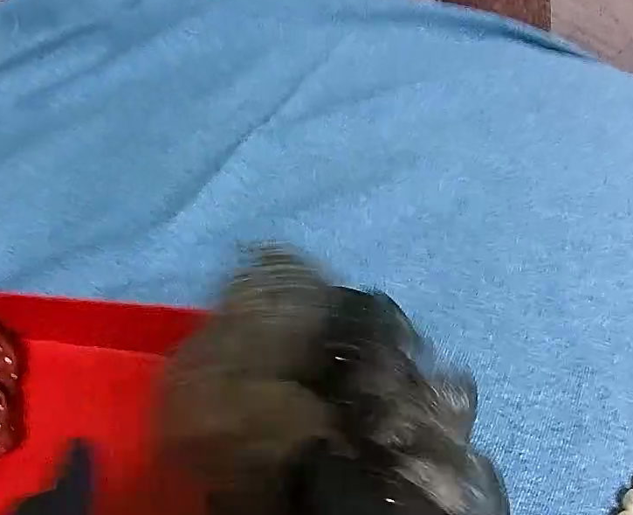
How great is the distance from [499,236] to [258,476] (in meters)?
0.178

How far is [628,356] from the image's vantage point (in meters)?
0.199

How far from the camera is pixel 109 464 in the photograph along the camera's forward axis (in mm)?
181

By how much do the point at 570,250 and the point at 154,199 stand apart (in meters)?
0.214

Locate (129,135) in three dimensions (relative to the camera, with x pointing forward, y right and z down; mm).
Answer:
(320, -115, -80)

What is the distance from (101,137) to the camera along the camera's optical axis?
323mm

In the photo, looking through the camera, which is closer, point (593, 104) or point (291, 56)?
point (593, 104)

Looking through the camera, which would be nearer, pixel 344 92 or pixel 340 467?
pixel 340 467

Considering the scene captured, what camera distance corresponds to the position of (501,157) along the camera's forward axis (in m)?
0.283

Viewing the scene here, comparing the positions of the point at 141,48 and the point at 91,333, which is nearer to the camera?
the point at 91,333

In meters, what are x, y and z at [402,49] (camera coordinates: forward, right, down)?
(0.364, 0.066, -0.148)

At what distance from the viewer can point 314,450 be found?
0.111 metres

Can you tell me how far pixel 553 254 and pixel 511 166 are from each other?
0.206ft

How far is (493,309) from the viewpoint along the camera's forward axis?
221 millimetres

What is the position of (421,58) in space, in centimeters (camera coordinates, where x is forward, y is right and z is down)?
(35.6, 7.8, -13.9)

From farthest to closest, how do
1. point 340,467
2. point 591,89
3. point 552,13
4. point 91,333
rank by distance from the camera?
point 552,13 > point 591,89 > point 91,333 > point 340,467

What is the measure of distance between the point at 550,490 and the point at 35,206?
0.299 meters

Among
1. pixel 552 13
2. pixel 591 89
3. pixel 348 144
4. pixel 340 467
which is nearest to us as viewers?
pixel 340 467

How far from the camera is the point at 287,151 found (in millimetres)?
294

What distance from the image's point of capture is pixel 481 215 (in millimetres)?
256

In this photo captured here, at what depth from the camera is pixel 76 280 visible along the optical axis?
24.4 cm

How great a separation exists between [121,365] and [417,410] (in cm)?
13.8

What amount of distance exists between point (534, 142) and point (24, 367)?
11.60 inches
